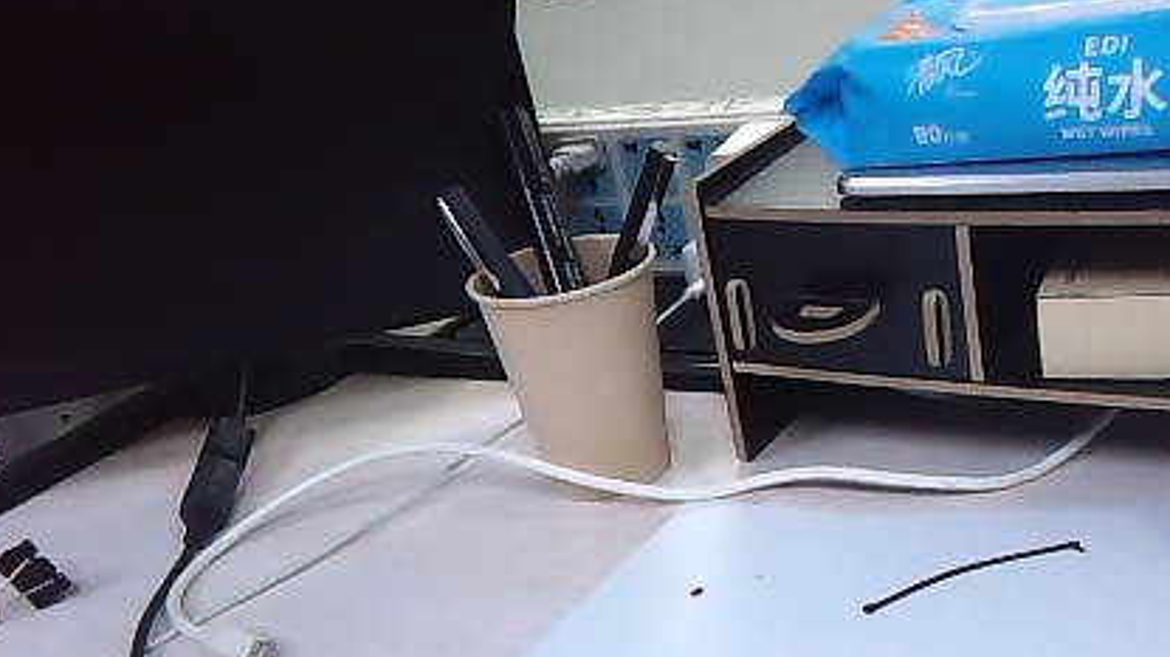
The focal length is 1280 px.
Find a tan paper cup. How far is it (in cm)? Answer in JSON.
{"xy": [582, 351], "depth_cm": 49.4}
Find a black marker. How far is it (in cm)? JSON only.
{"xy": [658, 164], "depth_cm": 49.9}
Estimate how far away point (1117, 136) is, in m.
0.412
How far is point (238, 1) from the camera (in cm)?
53.5
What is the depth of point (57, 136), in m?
0.548
